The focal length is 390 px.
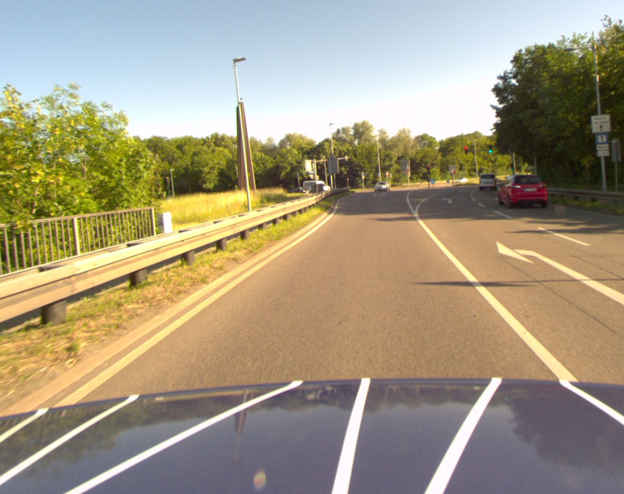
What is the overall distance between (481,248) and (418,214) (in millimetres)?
9099

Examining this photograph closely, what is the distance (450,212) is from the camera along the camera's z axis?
1808 cm

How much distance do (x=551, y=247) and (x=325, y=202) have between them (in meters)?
17.0

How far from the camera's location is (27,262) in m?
7.53

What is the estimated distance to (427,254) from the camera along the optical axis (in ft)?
28.0

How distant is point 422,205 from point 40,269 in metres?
20.3

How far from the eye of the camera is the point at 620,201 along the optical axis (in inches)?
515

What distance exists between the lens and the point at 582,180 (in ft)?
87.6

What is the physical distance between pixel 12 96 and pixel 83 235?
9.34 ft

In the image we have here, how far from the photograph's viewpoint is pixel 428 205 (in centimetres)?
2295

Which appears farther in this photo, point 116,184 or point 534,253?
point 116,184

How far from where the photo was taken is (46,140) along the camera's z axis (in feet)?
26.6

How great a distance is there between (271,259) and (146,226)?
454 cm

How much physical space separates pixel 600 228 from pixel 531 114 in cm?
1772

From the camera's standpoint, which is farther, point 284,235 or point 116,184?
point 284,235

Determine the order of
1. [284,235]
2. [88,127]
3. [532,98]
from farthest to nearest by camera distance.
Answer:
[532,98] → [284,235] → [88,127]

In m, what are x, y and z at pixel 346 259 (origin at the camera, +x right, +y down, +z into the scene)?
(0.80, 0.23, 8.27)

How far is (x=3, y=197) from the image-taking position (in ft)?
27.5

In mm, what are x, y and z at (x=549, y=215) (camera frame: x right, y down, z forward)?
(10012, -1247, 14916)

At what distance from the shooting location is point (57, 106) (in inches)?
355

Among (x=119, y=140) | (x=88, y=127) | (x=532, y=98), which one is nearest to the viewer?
(x=88, y=127)

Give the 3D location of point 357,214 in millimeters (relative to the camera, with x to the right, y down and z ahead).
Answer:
(2289, -1598, 18453)

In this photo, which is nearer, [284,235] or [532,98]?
[284,235]
